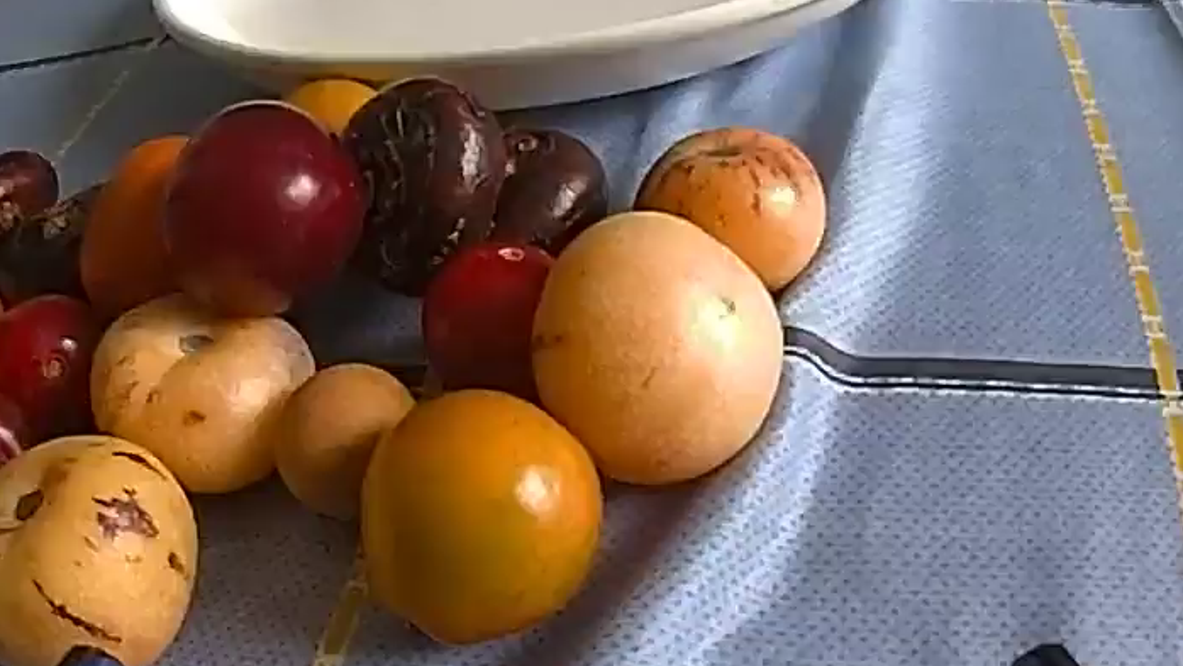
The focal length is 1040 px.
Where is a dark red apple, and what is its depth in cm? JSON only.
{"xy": [263, 195], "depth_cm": 18.1}
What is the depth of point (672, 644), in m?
0.159
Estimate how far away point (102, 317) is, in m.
0.212
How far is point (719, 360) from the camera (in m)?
0.171
